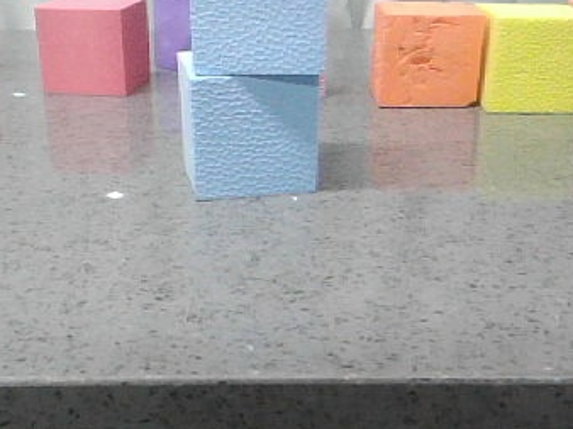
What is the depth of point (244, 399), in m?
0.258
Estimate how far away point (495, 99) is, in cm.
52.7
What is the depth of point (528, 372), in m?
0.257
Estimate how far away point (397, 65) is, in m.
0.534
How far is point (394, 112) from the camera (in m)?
0.545
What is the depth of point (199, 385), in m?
0.256
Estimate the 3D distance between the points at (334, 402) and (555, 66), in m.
0.350
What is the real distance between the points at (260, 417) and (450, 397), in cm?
5.9
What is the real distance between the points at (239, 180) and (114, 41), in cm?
22.6
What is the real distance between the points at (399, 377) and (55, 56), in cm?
40.9
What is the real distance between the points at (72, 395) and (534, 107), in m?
0.383
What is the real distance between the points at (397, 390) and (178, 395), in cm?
6.7
